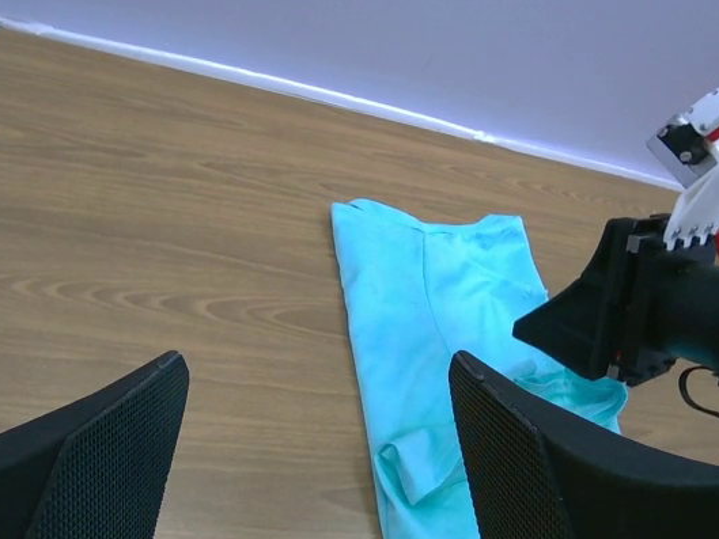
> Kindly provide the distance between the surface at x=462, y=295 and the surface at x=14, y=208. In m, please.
Looks like 0.399 m.
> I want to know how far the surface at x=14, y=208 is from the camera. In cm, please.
42.8 cm or so.
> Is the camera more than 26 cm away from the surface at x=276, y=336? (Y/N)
Y.
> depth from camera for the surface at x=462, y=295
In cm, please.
It's about 51.0 cm away.
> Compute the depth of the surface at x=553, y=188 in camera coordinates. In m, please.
It's about 0.691 m away.
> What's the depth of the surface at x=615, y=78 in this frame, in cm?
Somewhere near 67.2 cm.
